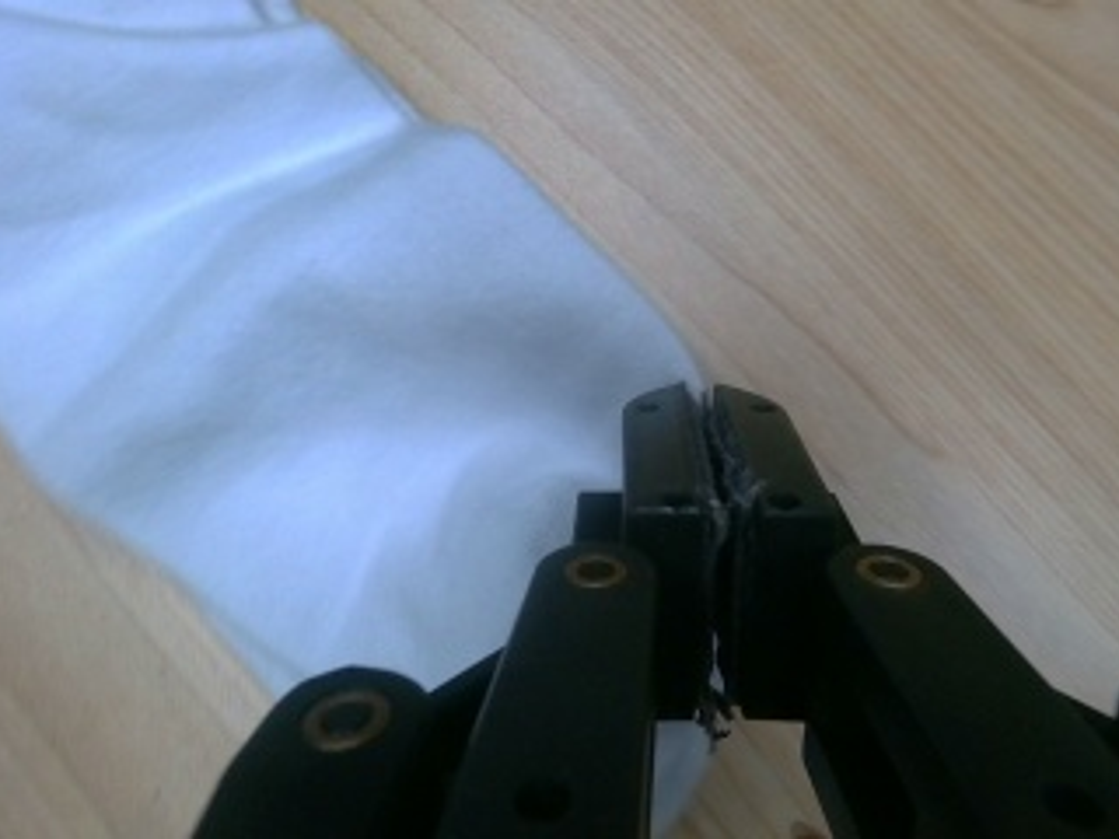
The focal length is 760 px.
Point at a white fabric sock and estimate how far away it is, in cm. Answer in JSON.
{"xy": [291, 333], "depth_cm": 11.1}
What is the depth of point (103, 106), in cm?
13.3
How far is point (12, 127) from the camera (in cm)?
13.1
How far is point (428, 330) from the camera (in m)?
0.116
